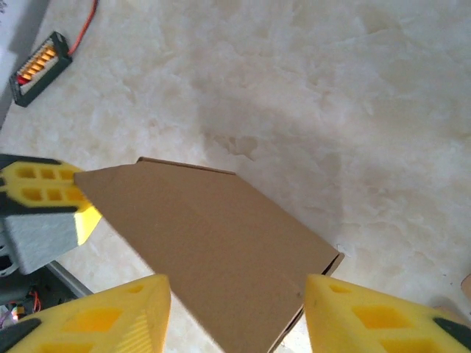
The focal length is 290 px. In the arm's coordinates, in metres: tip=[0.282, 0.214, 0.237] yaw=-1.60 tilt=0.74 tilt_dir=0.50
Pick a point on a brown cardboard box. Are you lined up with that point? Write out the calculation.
Brown cardboard box: at (236, 257)
Where the gripper would land if lowered vertically: (319, 252)
Gap right in the image ≈ -0.027 m
Gap up in the image ≈ 0.004 m
Image right, in the arm's axes = (cos(yaw), sin(yaw)) = (cos(-1.60), sin(-1.60)) = (-0.029, -1.000)
Image up, in the arm's axes = (-sin(yaw), cos(yaw)) = (1.000, -0.029)
Move = gap right × image right + gap up × image up = -0.027 × (-0.029, -1.000) + 0.004 × (1.000, -0.029) = (0.005, 0.027) m
New position = tip + move = (0.282, 0.214) + (0.005, 0.027) = (0.287, 0.241) m
Length of the move = √(0.005² + 0.027²) = 0.027 m
Lined up (within 0.02 m)? 0.027 ≥ 0.02, so no
